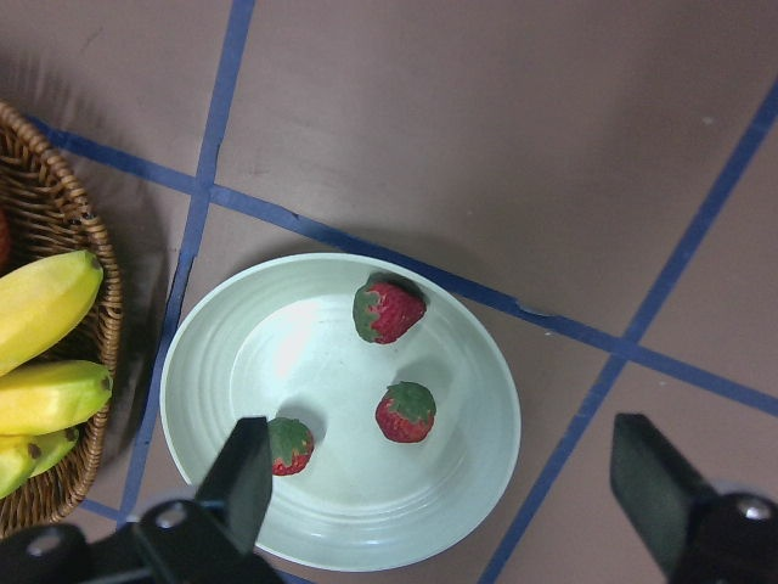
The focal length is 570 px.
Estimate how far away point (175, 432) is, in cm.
32.1
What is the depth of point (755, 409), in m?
0.31
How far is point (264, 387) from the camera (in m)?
0.33
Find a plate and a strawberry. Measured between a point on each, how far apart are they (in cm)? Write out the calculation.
Plate: at (271, 347), depth: about 31.4 cm
Strawberry: at (406, 410), depth: about 29.3 cm
Offset in the image plane: about 8.0 cm
Depth offset = 31.4 - 29.3 = 2.1 cm
Total distance = sqrt(offset in the image plane^2 + depth offset^2) = sqrt(8.0^2 + 2.1^2) = 8.3 cm
